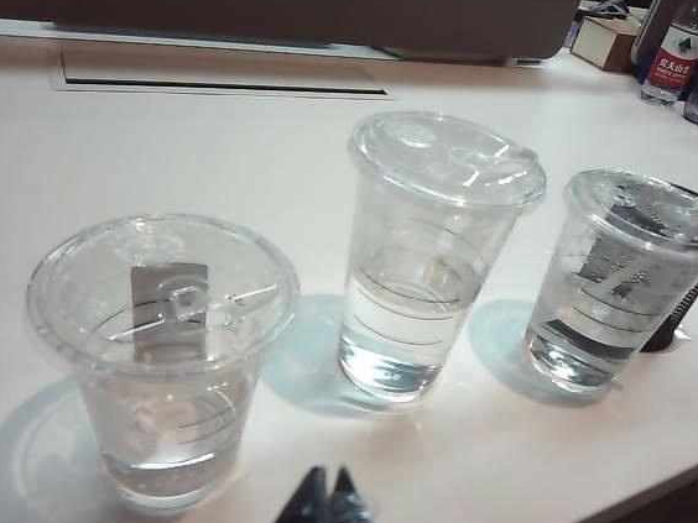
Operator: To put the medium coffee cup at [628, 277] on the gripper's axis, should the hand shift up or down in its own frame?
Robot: You'd move down.
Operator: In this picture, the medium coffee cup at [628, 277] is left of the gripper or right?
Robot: From what I can see, right.
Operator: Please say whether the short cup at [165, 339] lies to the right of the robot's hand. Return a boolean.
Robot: false
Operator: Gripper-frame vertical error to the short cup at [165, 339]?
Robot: Move the gripper 4.6 cm down.
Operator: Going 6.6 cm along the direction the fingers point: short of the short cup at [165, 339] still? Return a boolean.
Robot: true
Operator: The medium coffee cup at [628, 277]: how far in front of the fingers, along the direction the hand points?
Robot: Estimated 19.8 cm.
